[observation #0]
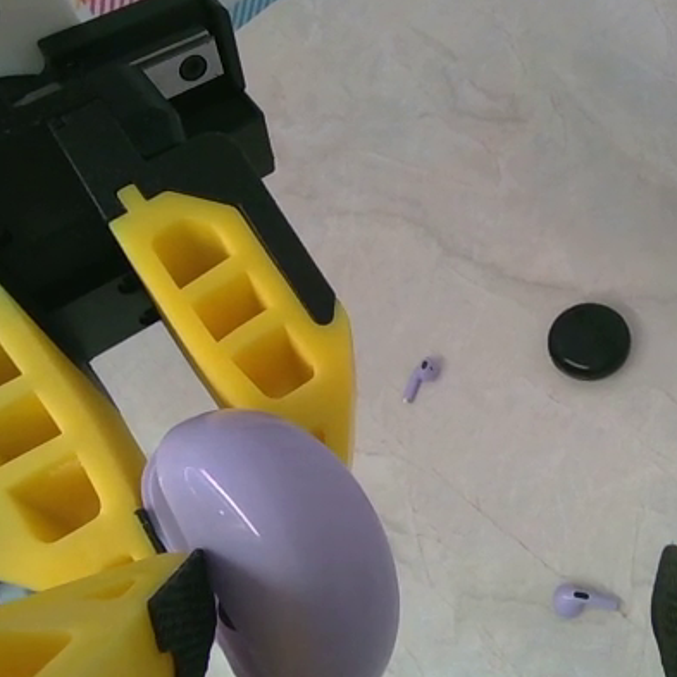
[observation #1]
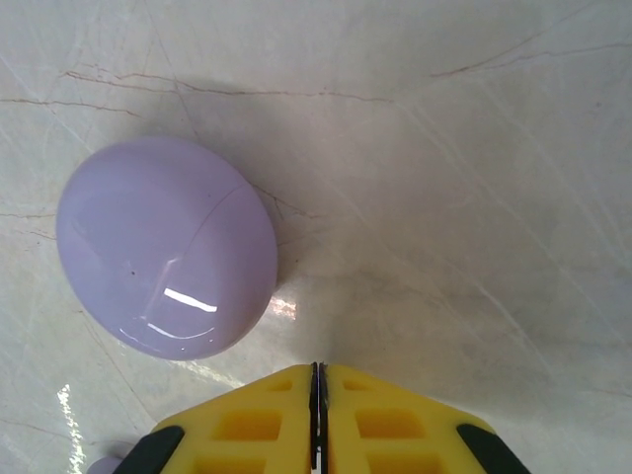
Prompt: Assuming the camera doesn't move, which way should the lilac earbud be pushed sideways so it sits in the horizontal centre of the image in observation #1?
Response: right

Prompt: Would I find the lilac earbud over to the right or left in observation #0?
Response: right

